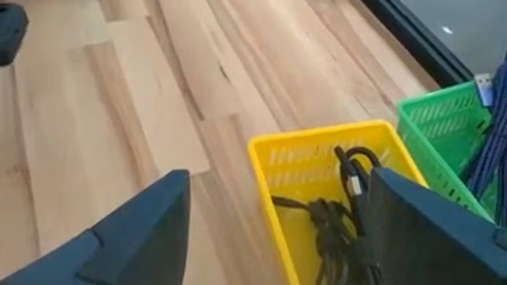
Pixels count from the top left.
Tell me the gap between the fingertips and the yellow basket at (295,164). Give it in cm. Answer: approx. 24.4 cm
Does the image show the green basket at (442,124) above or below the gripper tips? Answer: above
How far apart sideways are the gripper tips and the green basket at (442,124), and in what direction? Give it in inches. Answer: right 6.4 in
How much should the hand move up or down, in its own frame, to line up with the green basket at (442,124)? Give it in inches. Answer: down 3.8 in
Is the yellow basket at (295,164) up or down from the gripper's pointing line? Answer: down
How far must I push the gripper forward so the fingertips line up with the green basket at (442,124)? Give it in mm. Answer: approx. 271 mm
